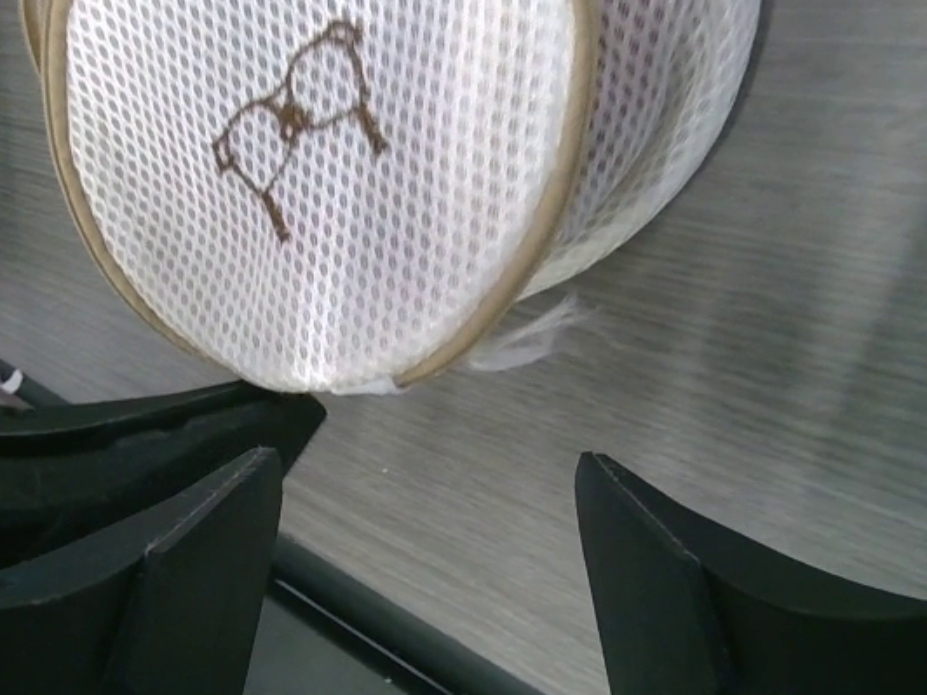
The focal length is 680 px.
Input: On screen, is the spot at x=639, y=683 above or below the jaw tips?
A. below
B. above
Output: A.
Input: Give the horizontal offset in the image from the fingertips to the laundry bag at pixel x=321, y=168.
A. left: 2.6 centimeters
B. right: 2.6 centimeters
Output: A.
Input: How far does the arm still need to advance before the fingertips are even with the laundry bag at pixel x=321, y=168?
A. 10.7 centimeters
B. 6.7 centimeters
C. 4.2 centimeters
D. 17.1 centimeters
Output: B.
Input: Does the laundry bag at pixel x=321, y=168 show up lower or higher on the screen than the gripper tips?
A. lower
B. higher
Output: B.
